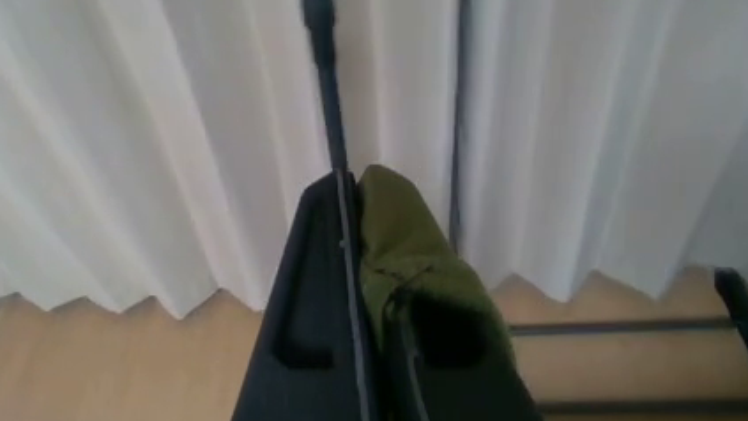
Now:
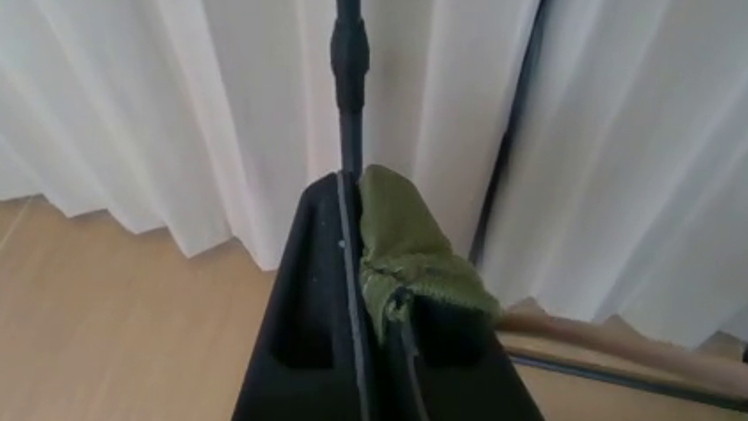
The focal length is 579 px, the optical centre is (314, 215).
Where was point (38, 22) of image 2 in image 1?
[10, 90]
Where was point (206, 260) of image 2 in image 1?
[197, 317]
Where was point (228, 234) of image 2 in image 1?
[215, 287]
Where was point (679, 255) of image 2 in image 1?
[630, 190]
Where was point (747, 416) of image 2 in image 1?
[735, 330]
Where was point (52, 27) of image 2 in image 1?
[25, 90]
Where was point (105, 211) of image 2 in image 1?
[84, 298]
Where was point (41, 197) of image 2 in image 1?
[17, 295]
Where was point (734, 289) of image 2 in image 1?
[685, 206]
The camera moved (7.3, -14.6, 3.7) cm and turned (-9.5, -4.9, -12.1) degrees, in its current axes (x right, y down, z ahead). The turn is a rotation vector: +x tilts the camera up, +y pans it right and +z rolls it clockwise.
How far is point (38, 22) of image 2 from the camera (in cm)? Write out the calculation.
In image 1: (10, 90)
Lens distortion: small
Corrected for the turn = (10, 90) rotated by (9.5, 4.9, 12.1) degrees = (98, -66)
Disparity in y = -66 - 22 = -88 px
Pixels from centre = -66 - 215 = -281 px
Depth = (focal length * move down - pixels from centre * move ahead) / disparity = (579 * (-14.6) - (-281) * 3.7) / (-88) = (-8453.4 - (-1039.7)) / (-88) = -7413.7 / (-88) = 84.2 cm
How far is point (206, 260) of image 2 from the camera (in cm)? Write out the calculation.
In image 1: (197, 317)
Lens distortion: small
Corrected for the turn = (197, 317) rotated by (9.5, 4.9, 12.1) degrees = (240, 199)
Disparity in y = 199 - 260 = -61 px
Pixels from centre = 199 - 215 = -16 px
Depth = (focal length * move down - pixels from centre * move ahead) / disparity = (579 * (-14.6) - (-16) * 3.7) / (-61) = (-8453.4 - (-59.2)) / (-61) = -8394.2 / (-61) = 137.6 cm
